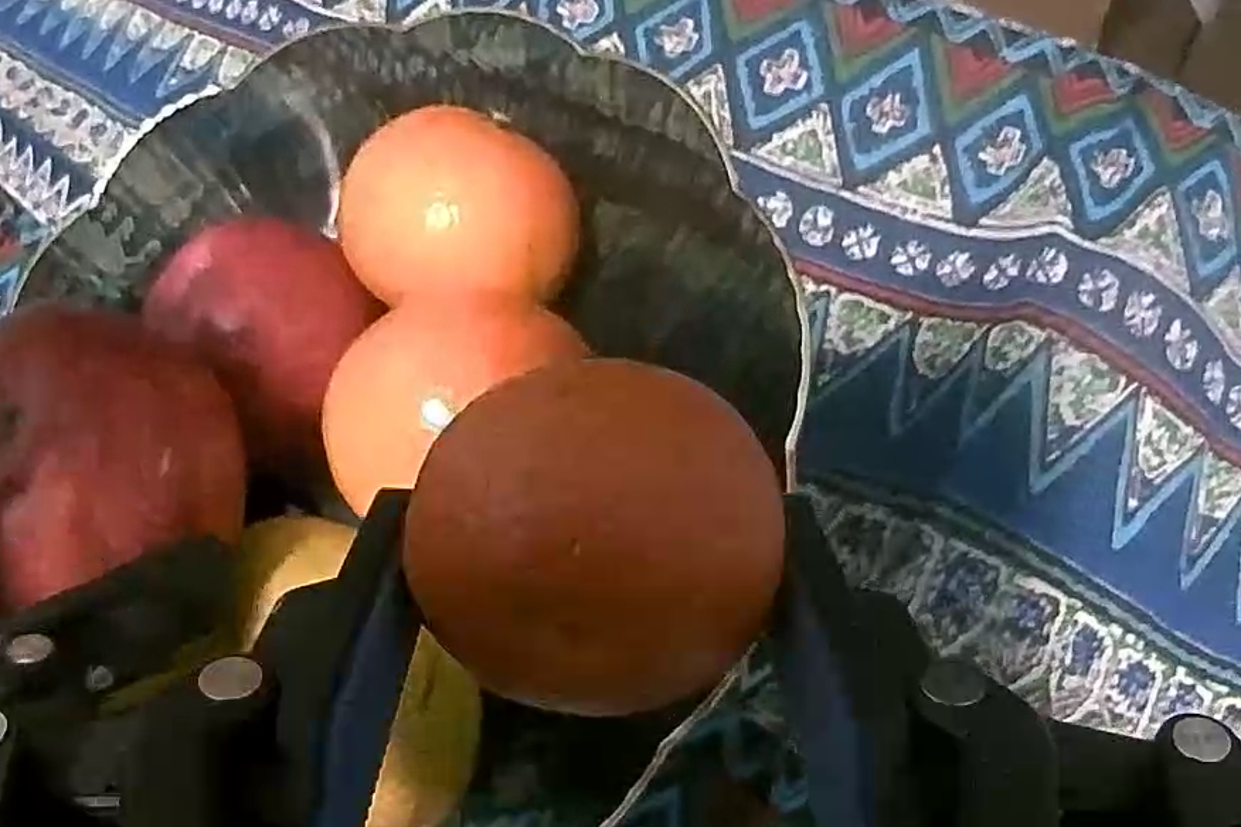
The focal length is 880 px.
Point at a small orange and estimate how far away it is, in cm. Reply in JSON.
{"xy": [455, 204], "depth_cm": 20.8}
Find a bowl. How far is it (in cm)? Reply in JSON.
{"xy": [683, 281], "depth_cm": 21.6}
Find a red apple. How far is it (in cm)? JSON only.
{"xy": [85, 446], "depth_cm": 13.1}
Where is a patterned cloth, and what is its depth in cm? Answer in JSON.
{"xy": [1163, 421], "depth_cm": 17.4}
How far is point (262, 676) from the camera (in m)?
0.074
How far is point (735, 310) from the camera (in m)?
0.194
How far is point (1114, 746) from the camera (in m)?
0.066
